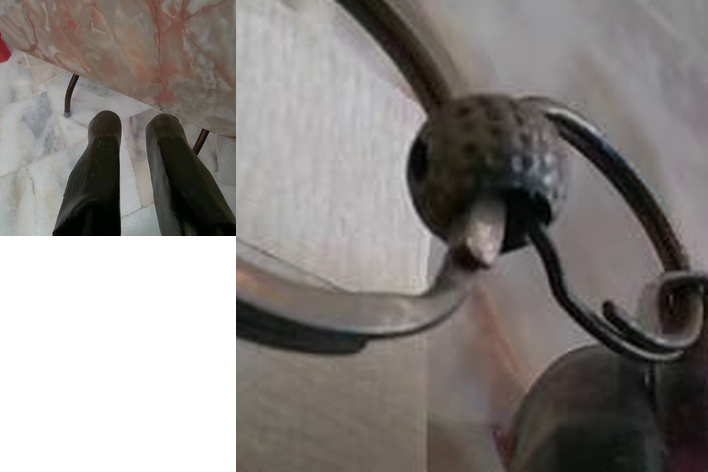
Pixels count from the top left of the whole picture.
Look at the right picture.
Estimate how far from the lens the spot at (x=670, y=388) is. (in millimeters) Roughly 89 millimeters from the viewpoint.
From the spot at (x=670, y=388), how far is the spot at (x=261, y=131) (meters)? Estimated: 0.065 meters.
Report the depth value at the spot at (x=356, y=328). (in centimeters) Maybe 7.6 centimeters.
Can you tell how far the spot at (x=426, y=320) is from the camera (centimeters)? Roughly 7.9 centimeters.
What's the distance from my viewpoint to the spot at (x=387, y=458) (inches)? 4.8 inches, roughly.
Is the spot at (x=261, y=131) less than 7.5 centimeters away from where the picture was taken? no
